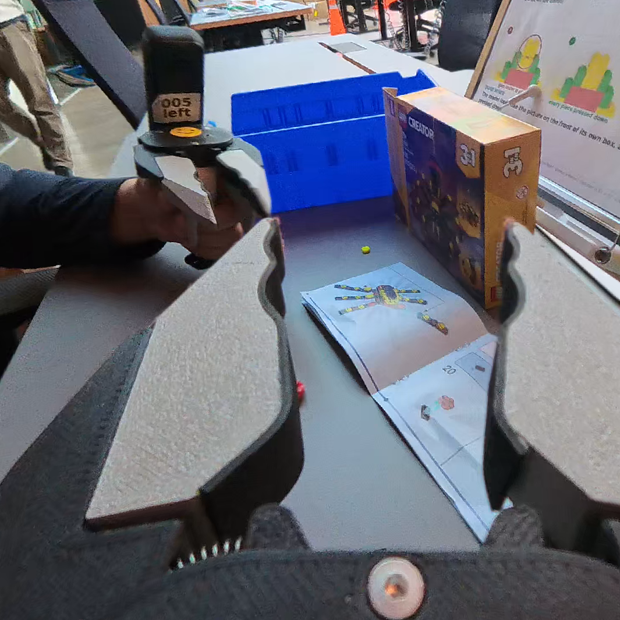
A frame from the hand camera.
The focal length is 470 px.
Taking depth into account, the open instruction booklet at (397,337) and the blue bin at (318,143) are 10.6 in apart.
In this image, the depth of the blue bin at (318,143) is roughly 20.0 in.
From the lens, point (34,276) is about 25.7 in away.
